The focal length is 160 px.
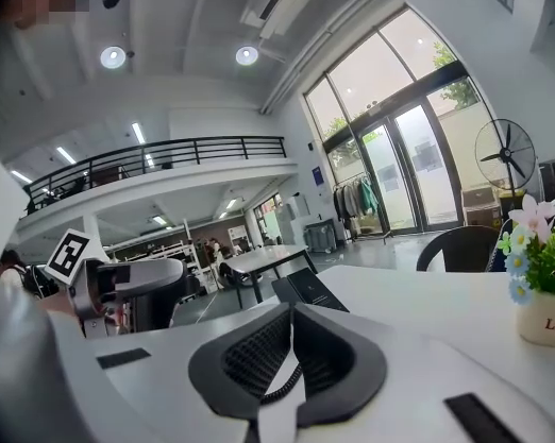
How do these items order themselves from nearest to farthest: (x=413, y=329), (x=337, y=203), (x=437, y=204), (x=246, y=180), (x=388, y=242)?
(x=413, y=329) → (x=437, y=204) → (x=388, y=242) → (x=337, y=203) → (x=246, y=180)

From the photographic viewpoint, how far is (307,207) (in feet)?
15.62

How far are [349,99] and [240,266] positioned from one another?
412.2cm

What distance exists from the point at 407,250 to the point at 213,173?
4249 mm

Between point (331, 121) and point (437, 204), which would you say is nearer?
point (437, 204)

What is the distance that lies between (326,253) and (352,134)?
2.82m

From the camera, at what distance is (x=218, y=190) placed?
4.82 m

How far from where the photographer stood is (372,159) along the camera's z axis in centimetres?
299.4

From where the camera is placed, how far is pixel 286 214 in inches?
198.17

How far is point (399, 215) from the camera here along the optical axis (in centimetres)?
276.6

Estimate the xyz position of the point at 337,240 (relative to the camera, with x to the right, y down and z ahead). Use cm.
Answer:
(155.6, 49.7, 397.4)

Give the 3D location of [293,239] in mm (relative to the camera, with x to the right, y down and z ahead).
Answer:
(506, 560, 4930)

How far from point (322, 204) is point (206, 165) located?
3.05 m

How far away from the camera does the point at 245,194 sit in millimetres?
5547

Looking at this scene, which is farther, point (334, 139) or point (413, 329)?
point (334, 139)

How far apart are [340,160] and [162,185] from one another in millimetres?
4168

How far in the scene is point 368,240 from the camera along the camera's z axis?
338.3 cm

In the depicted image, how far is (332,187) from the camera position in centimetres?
385.8

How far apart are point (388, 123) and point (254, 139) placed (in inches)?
142.75

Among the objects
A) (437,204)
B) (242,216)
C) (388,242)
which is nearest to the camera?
(437,204)

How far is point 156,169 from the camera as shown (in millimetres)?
3566

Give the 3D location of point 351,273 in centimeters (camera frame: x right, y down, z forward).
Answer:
(26.6, 19.0, 52.9)
